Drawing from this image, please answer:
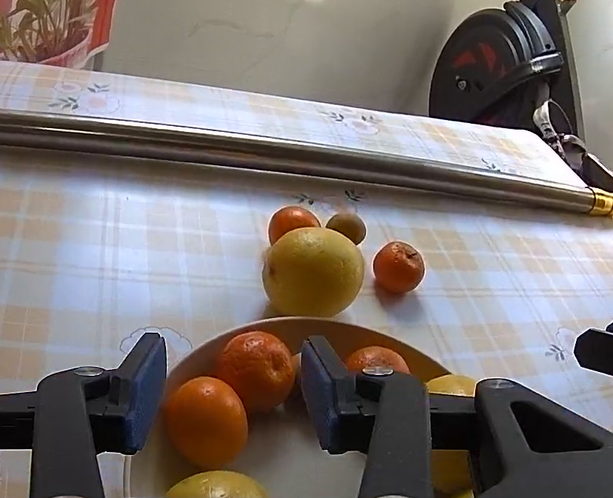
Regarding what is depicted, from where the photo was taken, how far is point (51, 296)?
285 millimetres

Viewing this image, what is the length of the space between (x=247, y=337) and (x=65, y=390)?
17.1 centimetres

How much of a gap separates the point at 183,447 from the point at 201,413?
1.7 centimetres

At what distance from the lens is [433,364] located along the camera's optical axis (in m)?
0.302

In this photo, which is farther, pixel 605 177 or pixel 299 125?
pixel 605 177

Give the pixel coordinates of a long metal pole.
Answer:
[167,145]

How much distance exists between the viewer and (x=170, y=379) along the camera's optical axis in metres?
0.241

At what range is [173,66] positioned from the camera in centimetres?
145.7

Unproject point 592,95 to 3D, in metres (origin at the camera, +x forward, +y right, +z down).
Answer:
(1.338, 0.798, -0.402)

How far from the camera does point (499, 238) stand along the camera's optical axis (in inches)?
18.96

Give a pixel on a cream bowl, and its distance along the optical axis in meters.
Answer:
[293, 456], 0.258 meters

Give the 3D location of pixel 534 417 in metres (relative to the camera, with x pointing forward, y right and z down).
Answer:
(0.085, 0.039, 0.028)

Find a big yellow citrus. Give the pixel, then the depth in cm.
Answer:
(313, 273), 30.7 cm

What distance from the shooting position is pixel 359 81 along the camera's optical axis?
1.674 metres

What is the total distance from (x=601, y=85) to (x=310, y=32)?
0.846 meters

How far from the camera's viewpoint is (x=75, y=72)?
48.7cm

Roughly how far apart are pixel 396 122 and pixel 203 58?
101.9 cm

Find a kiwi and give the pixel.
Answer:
(347, 228)

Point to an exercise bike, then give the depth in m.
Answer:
(523, 64), 1.196 m

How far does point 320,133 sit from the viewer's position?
1.743 ft

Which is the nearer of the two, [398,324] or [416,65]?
[398,324]

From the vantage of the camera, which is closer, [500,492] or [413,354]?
[500,492]
